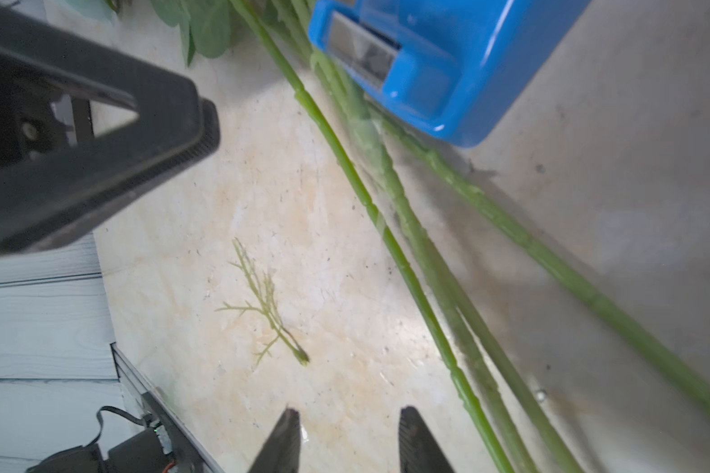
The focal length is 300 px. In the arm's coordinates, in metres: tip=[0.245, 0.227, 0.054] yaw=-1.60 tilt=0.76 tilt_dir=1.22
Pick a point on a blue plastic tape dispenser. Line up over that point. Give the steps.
Blue plastic tape dispenser: at (463, 38)
Going straight down, the gripper lands at: (423, 343)
Offset right in the picture ≈ 0.020 m
Offset up in the picture ≈ 0.096 m
Picture right, in the arm's axes = (cos(yaw), sin(yaw)) = (cos(-1.60), sin(-1.60)) = (-0.029, -1.000)
Picture up, in the arm's axes = (-sin(yaw), cos(yaw)) = (1.000, -0.029)
Move = offset right · picture right + offset up · picture up = 0.020 · (-0.029, -1.000) + 0.096 · (1.000, -0.029) = (0.095, -0.023) m
New position = tip + move = (0.245, 0.227) + (0.095, -0.023) = (0.340, 0.204) m
Distance to move = √(0.095² + (-0.023)²) = 0.098 m
Already lined up (within 0.02 m)? 0.098 ≥ 0.02, so no
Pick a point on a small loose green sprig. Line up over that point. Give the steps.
Small loose green sprig: at (265, 299)
Going straight down, the gripper lands at: (423, 343)
Offset right in the picture ≈ -0.118 m
Offset up in the picture ≈ -0.018 m (measured in the arm's xy plane; from this camera angle, the point appears above the landing spot)
Picture right, in the arm's axes = (cos(yaw), sin(yaw)) = (cos(-1.60), sin(-1.60)) = (-0.029, -1.000)
Picture up, in the arm's axes = (-sin(yaw), cos(yaw)) = (1.000, -0.029)
Move = offset right · picture right + offset up · picture up = -0.118 · (-0.029, -1.000) + (-0.018) · (1.000, -0.029) = (-0.015, 0.119) m
New position = tip + move = (0.245, 0.227) + (-0.015, 0.119) = (0.230, 0.346) m
Distance to move = √((-0.015)² + 0.119²) = 0.120 m
Already lined up (within 0.02 m)? 0.120 ≥ 0.02, so no
